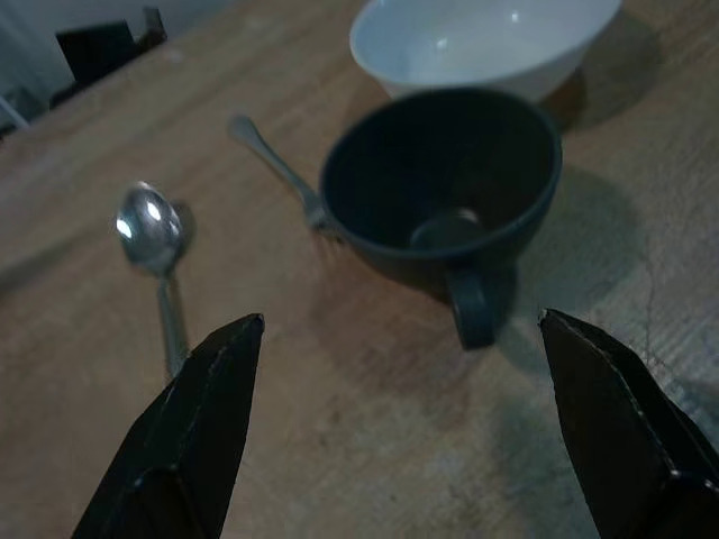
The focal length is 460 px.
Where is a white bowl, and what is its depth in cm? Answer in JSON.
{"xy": [520, 47], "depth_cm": 29.4}
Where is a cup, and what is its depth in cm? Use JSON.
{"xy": [438, 188], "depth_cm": 22.8}
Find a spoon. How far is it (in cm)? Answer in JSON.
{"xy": [148, 224], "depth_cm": 27.7}
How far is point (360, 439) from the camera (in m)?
0.185
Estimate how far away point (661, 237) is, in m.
0.199
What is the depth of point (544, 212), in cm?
16.3
